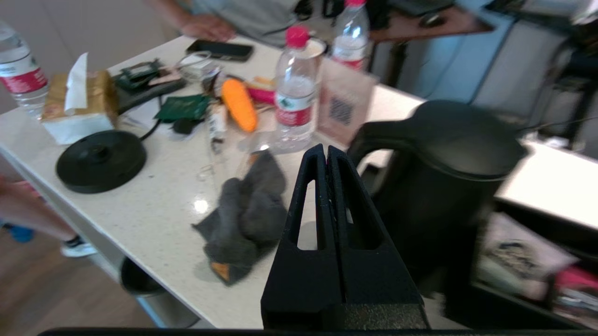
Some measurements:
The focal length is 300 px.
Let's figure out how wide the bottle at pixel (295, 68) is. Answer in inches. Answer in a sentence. A gripper closing on the bottle at pixel (295, 68) needs an opening of about 2.4in.
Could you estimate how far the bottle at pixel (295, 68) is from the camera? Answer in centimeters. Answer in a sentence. The camera is separated from the bottle at pixel (295, 68) by 44.7cm.
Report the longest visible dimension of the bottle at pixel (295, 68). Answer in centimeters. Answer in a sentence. The maximum extent of the bottle at pixel (295, 68) is roughly 20.8cm.
